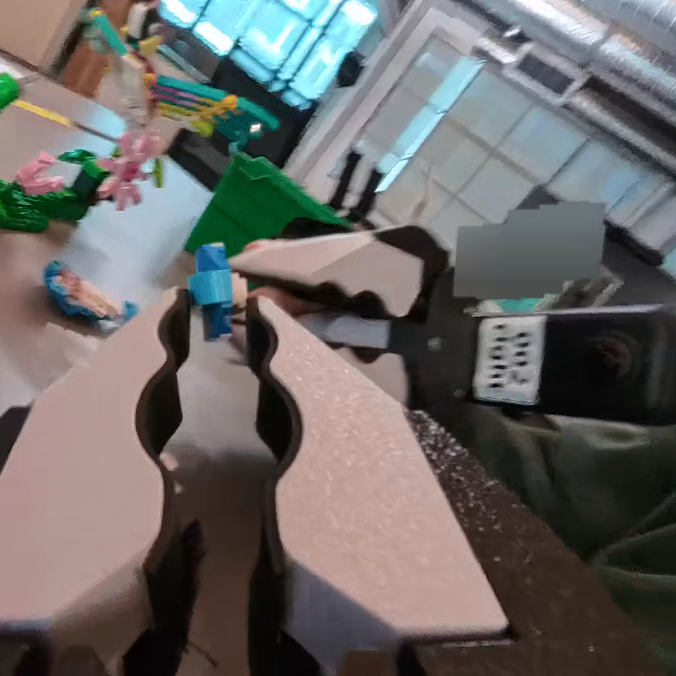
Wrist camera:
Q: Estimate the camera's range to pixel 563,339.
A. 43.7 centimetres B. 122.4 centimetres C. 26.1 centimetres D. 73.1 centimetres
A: C.
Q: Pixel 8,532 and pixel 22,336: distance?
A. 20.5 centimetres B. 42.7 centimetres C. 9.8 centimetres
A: A.
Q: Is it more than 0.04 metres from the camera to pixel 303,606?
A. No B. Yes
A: B.
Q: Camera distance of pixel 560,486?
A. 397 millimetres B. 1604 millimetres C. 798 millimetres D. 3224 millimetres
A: A.
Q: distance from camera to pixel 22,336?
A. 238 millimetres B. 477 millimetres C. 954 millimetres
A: A.
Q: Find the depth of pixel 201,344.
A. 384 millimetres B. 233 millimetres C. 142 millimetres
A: A.
